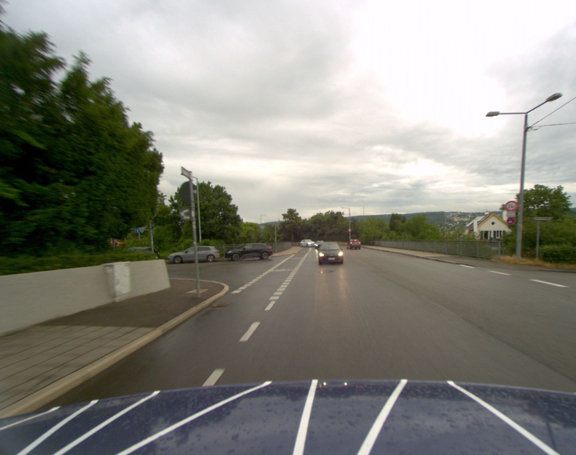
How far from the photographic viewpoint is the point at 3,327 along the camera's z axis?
4.87 metres

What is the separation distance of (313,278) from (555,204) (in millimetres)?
36453

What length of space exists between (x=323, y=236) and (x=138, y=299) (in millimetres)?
66989

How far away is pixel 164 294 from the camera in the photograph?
9.16m

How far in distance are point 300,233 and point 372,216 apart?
21597 mm

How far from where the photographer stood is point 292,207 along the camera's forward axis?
7620 cm

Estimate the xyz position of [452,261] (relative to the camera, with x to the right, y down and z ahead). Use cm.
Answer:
(1069, 221, 1591)

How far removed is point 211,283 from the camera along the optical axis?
12740 millimetres

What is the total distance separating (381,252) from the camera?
99.3 feet

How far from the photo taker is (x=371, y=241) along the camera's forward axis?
5240 cm

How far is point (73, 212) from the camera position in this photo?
22.3 feet

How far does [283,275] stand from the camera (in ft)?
45.1

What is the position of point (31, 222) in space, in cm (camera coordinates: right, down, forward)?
(-514, -6, 598)

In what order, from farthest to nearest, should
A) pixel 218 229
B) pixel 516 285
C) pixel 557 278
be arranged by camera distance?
pixel 218 229, pixel 557 278, pixel 516 285

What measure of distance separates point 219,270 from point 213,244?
11.2m

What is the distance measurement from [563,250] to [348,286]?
13227mm

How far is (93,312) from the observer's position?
6.56 m

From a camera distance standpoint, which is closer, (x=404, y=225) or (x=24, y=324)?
(x=24, y=324)

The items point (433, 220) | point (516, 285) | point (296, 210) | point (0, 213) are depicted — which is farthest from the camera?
point (296, 210)

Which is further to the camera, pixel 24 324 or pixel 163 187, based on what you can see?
pixel 163 187

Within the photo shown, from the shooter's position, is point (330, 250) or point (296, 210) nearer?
point (330, 250)

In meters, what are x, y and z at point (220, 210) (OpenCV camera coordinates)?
(-7.19, -1.72, 30.33)

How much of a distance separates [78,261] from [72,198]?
186 cm
